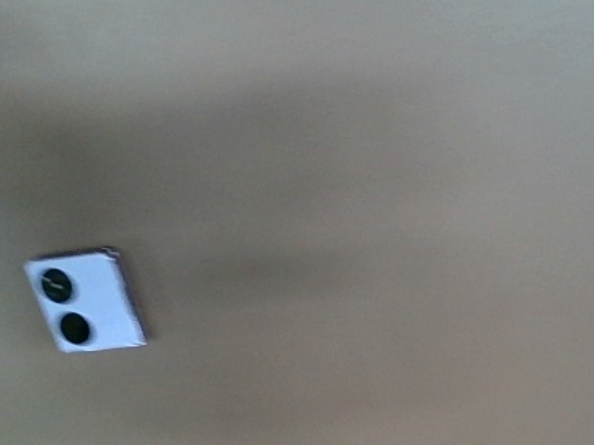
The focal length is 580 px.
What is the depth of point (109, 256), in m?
0.452
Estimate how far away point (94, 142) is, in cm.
42.5
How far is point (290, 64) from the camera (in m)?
0.390
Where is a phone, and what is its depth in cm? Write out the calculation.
Pixel: (85, 302)
Edges: (68, 253), (102, 350)
Apparent size = sqrt((102 - 68)**2 + (350 - 253)**2) = 103 px
Physical size ~ 8.7 cm
Distance from the camera = focal length * physical size / apparent size = 580 * 8.7 / 103 = 49.0 cm
